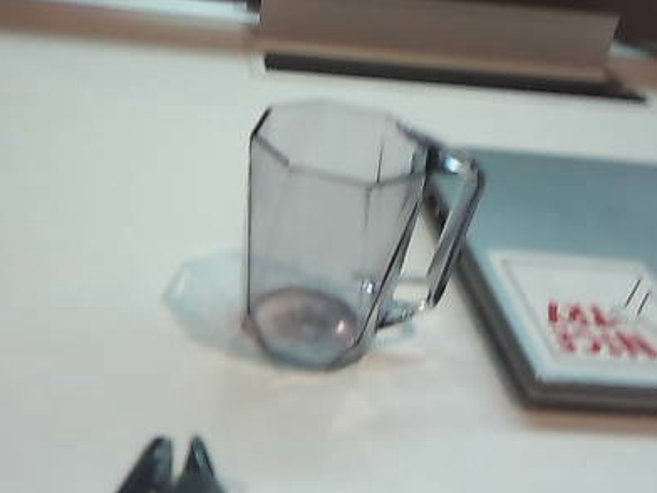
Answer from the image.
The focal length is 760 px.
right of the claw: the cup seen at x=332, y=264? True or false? True.
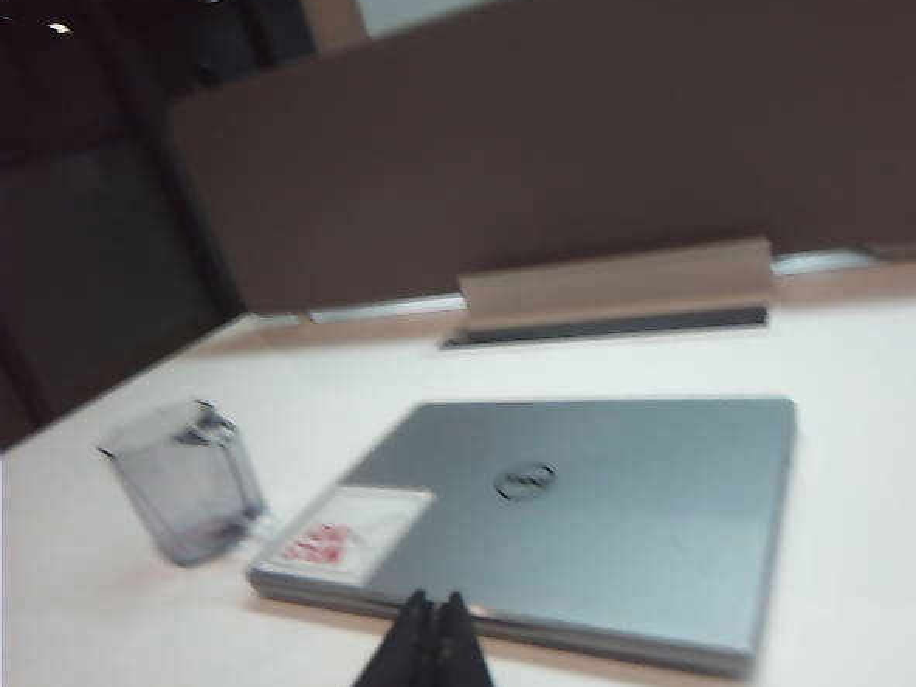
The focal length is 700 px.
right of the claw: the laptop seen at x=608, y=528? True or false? True.
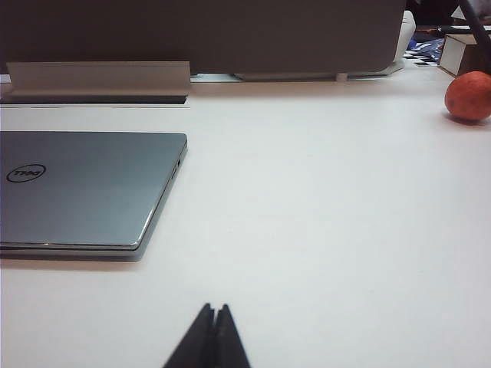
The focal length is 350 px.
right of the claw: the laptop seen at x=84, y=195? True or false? False.
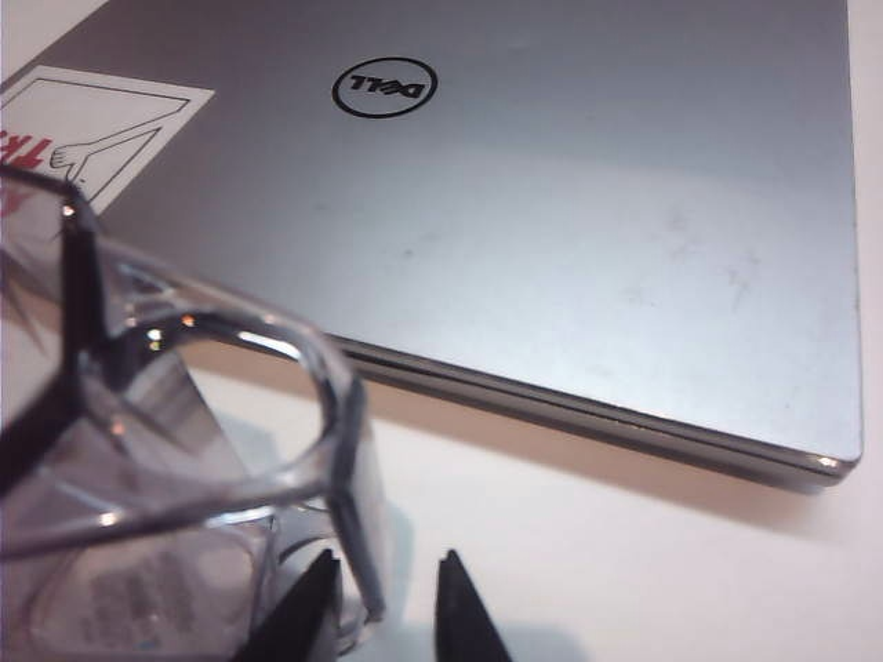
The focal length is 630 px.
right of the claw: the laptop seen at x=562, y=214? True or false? True.
